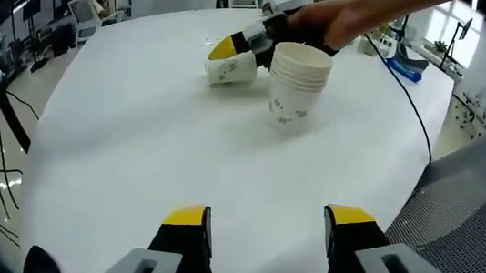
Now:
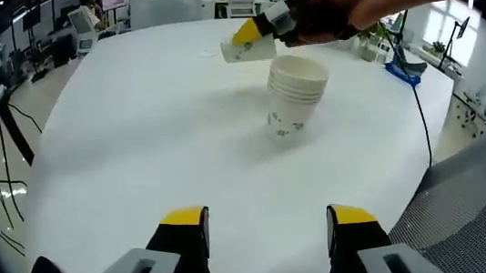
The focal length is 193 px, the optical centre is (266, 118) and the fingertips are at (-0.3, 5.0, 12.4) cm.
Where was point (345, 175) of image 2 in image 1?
[345, 168]
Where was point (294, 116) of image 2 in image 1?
[297, 104]
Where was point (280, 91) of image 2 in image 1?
[283, 77]
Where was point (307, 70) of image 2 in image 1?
[311, 56]
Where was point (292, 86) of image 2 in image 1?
[296, 72]
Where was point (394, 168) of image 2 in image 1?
[394, 163]
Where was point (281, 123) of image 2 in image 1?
[283, 110]
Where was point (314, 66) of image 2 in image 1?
[318, 53]
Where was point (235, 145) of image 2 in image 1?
[235, 133]
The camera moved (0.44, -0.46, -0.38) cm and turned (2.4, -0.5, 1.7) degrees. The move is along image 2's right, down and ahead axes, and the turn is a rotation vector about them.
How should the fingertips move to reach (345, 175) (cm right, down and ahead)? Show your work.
In image 1: (345, 168)
Lens distortion: small
Corrected for the turn = (345, 168) rotated by (-2.4, 0.5, -1.7) degrees = (350, 174)
Parallax in x = 350 − 345 = 5 px, too small to triangulate
Estimated depth ≈ 24.7 cm
Right of the camera ≈ 11.0 cm
Down from the camera ≈ 8.0 cm
Offset = (right, down, depth) − fingertips = (11.0, 8.0, 24.7) − (-0.3, 5.0, 12.4) = (11.3, 3.0, 12.3) cm
Would the fingertips close on that exact spot? no
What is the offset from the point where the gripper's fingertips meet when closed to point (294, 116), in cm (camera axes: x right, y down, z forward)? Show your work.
In image 1: (297, 104)
Lens distortion: small
Corrected for the turn = (297, 104) rotated by (-2.4, 0.5, -1.7) degrees = (298, 111)
Parallax in y = 111 − 116 = -5 px, too small to triangulate
Estimated depth ≈ 24.5 cm
Right of the camera = (x − centre x) × depth ÷ focal length = (294 − 266) × 24.5 ÷ 193 = 3.6 cm
Down from the camera = (y − centre y) × depth ÷ focal length = (116 − 118) × 24.5 ÷ 193 = -0.3 cm
Offset = (right, down, depth) − fingertips = (3.6, -0.3, 24.5) − (-0.3, 5.0, 12.4) = (3.9, -5.3, 12.1) cm
Would the fingertips close on that exact spot? no
